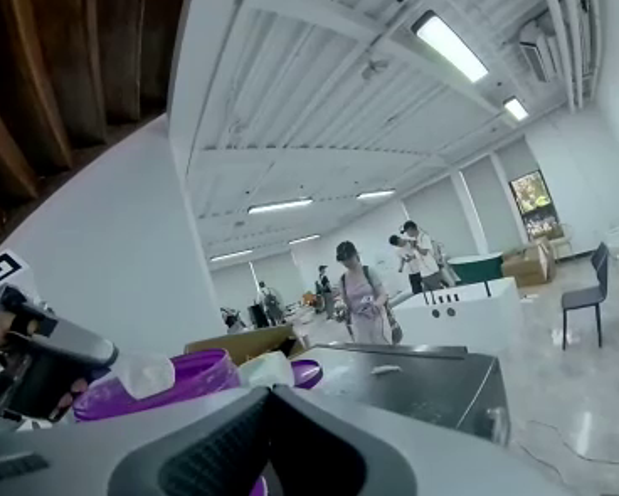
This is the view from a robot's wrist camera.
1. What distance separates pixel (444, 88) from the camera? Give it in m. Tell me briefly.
Pixel (444, 88) sits 2.67 m from the camera.
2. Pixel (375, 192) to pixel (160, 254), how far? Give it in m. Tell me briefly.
distance from pixel (375, 192) to pixel (160, 254) is roughly 3.87 m
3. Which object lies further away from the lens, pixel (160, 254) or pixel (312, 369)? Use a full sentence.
Between pixel (160, 254) and pixel (312, 369), the more distant from the lens is pixel (160, 254).
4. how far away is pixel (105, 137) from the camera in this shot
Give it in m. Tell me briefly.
In camera coordinates, pixel (105, 137) has a depth of 1.20 m.
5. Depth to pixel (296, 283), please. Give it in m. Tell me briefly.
The camera's distance to pixel (296, 283) comes out to 4.75 m.
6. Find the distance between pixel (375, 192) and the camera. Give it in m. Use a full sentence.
The estimated depth of pixel (375, 192) from the camera is 4.51 m.
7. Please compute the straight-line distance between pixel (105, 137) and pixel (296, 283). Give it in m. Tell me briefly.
distance from pixel (105, 137) to pixel (296, 283) is roughly 3.94 m
